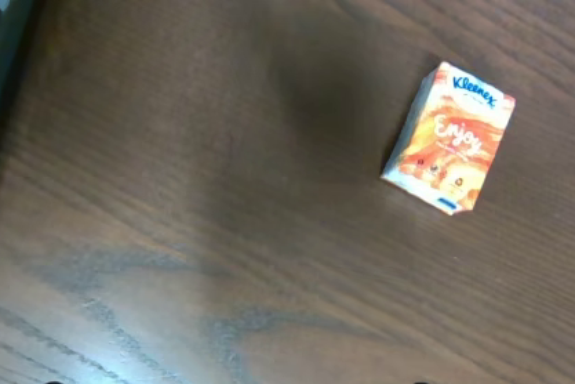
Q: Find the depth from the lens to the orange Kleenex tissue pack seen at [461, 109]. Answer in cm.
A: It's roughly 25.2 centimeters from the lens.
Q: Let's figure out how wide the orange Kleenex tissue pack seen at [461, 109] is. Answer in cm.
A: Around 5.2 centimeters, I'd say.
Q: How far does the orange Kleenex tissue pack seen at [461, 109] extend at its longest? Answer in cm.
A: I'd guess 7.5 centimeters.
